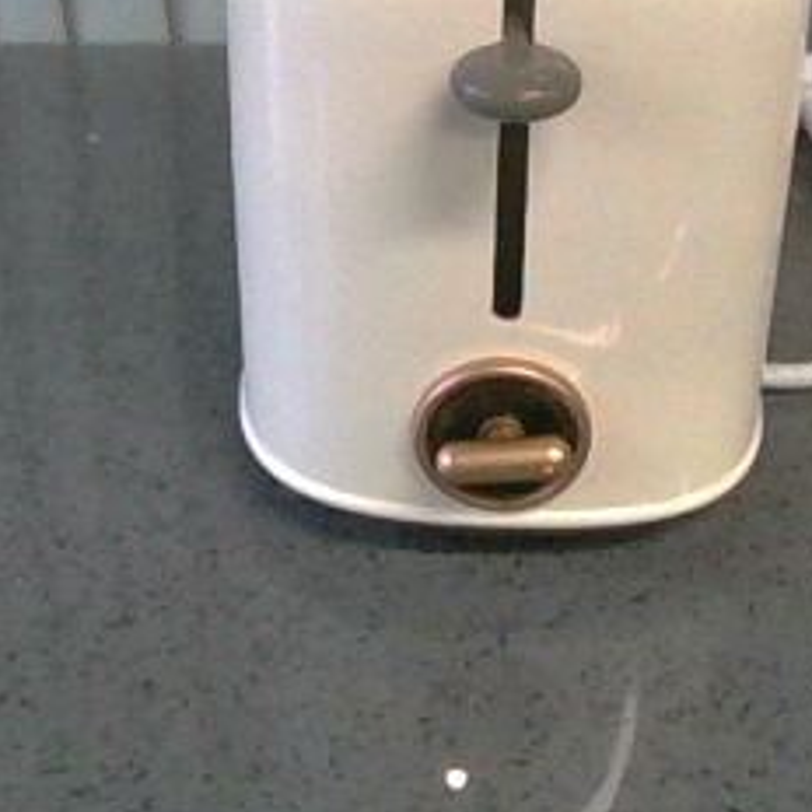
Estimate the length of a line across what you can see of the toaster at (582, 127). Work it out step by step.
Physical span ≈ 12.0 cm
Endpoints: (232, 127), (796, 127)
Span in pixels = 796 - 232 = 564 px
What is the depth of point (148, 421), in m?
0.391
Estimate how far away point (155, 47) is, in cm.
64.3
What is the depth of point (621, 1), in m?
0.268
